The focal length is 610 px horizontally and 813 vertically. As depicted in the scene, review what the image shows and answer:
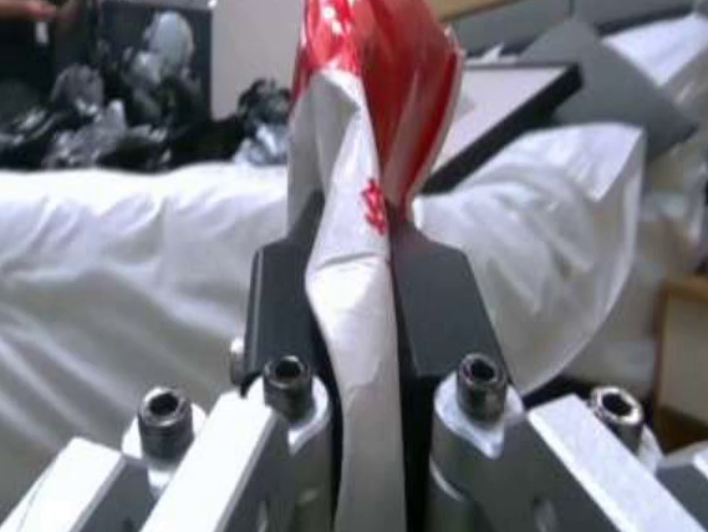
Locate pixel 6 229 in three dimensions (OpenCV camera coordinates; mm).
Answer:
(-341, -26, 564)

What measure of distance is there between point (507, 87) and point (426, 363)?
102.6 cm

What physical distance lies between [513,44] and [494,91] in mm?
741

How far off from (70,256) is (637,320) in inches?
35.81

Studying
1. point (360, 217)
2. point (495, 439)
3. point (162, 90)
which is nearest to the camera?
point (495, 439)

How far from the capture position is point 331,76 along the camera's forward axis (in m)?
0.12

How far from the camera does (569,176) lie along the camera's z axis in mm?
872

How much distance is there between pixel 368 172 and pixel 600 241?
2.717 feet

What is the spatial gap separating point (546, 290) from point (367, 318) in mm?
789

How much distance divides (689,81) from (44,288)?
1.13 metres

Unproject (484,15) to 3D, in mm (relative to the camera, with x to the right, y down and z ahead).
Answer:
(385, -563, 1839)

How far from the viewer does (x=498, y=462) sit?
0.09 m

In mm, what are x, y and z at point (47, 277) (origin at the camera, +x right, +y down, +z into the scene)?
(-303, 8, 573)

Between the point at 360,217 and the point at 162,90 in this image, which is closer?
the point at 360,217

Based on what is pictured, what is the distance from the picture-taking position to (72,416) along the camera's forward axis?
58.5 centimetres

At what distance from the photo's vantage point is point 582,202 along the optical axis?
0.86 m

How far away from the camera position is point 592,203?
2.843 feet

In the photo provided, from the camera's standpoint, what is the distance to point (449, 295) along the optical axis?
4.44 inches

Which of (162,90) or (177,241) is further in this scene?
(162,90)

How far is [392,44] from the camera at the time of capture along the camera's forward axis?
136 mm

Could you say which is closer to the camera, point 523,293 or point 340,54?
point 340,54

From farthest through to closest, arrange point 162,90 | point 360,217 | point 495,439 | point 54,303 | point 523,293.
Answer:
point 162,90, point 523,293, point 54,303, point 360,217, point 495,439

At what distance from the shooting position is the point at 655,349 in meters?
1.10
